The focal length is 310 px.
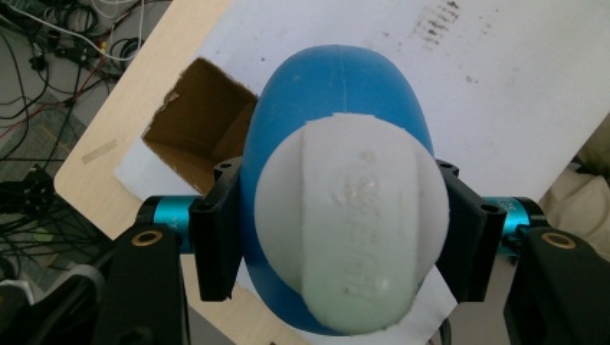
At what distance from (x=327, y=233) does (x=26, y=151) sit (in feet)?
5.255

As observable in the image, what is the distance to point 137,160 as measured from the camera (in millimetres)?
469

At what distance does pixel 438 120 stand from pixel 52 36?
1469 millimetres

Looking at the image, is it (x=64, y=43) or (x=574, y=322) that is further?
(x=64, y=43)

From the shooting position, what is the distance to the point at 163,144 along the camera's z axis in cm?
31.8

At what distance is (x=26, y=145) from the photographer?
122.0 cm

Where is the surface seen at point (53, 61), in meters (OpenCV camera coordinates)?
(-0.992, -0.441, 1.222)

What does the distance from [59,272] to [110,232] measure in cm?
101.0

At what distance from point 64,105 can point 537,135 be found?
150.5 centimetres

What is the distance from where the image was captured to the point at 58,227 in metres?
1.181

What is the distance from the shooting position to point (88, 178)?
19.46 inches

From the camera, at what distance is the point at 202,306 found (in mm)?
463

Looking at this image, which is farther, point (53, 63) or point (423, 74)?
point (53, 63)

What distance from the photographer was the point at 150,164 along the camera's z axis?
1.530ft

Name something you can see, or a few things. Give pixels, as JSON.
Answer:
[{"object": "white cap", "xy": [351, 230]}]

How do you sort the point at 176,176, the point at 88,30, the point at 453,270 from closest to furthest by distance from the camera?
the point at 453,270 < the point at 176,176 < the point at 88,30

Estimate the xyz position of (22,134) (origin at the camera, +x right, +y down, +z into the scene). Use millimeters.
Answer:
(-1119, -151, 1226)

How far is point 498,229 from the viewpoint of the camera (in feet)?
0.252
